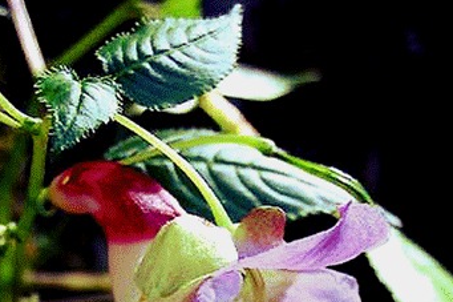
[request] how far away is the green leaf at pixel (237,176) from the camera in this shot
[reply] About 17.6 cm.
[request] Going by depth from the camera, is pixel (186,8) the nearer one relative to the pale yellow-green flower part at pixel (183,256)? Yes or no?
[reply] No.
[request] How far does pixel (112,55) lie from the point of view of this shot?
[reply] About 15.6 cm.
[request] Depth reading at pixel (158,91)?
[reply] About 15.4 cm.
